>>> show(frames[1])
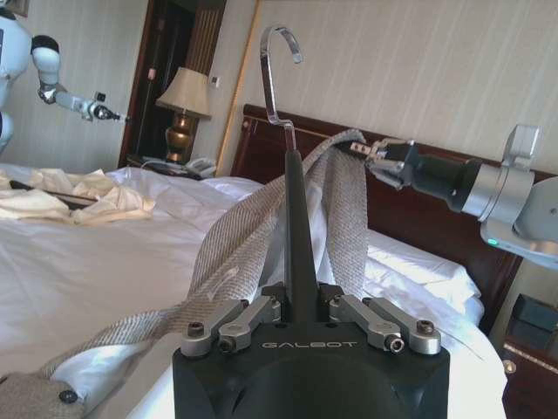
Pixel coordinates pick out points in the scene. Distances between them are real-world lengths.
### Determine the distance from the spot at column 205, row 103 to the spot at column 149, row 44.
~4.5 ft

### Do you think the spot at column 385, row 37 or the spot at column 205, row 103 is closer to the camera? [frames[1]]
the spot at column 385, row 37

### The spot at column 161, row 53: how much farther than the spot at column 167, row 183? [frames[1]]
~6.3 ft

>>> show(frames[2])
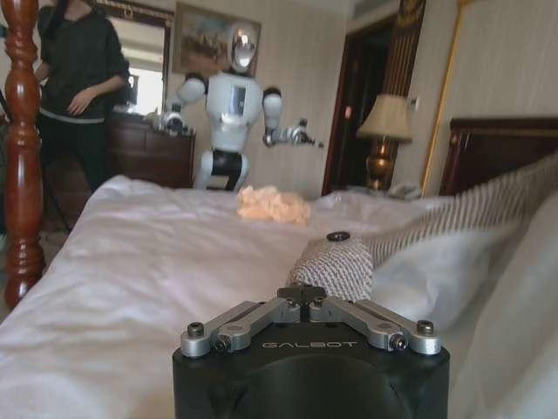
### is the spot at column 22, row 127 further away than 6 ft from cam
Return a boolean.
false

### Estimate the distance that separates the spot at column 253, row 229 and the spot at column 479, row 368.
~2.9 ft

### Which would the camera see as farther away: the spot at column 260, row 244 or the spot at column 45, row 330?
the spot at column 260, row 244

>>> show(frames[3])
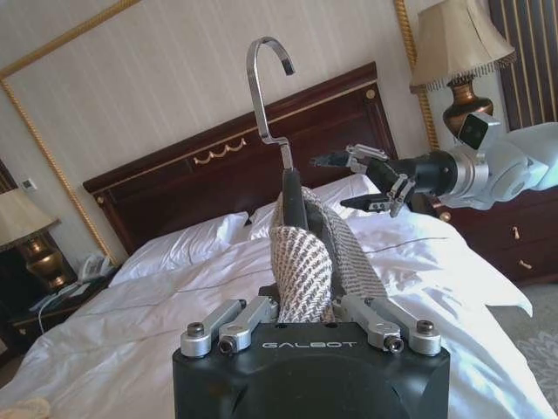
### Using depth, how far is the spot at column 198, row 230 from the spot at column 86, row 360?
~3.1 ft

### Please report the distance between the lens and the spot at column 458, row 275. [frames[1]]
~4.9 ft

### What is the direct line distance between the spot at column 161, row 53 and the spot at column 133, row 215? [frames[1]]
~9.8 ft

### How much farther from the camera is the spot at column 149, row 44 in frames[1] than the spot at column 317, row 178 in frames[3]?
4.8 ft

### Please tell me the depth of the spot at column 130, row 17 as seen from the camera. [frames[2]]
~9.7 ft

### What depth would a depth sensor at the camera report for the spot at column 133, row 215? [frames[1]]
~4.1 ft

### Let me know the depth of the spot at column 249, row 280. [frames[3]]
~4.1 ft

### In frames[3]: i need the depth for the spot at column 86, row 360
~4.4 ft

